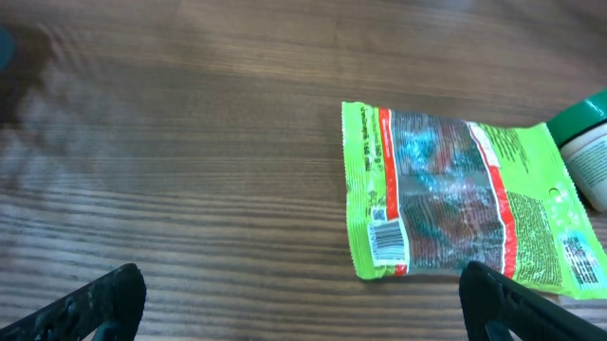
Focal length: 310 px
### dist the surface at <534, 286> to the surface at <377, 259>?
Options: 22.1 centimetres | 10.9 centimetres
10.9 centimetres

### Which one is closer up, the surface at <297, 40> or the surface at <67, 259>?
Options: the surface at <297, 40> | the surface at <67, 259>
the surface at <67, 259>

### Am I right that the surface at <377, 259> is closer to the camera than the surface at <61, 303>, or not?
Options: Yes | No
No

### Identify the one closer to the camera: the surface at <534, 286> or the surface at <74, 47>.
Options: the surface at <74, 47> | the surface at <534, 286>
the surface at <534, 286>

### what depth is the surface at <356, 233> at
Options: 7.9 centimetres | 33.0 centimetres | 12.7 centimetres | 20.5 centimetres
20.5 centimetres

